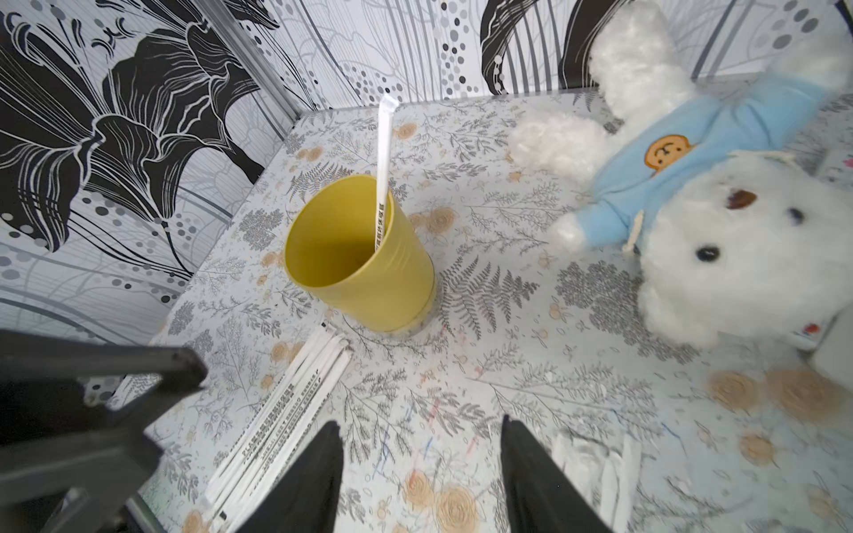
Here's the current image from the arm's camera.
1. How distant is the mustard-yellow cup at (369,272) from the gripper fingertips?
about 16.0 cm
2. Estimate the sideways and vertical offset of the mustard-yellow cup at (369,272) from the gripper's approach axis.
left by 4.4 cm and down by 2.4 cm
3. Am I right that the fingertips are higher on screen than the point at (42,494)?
yes
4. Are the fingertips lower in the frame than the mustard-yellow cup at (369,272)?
yes
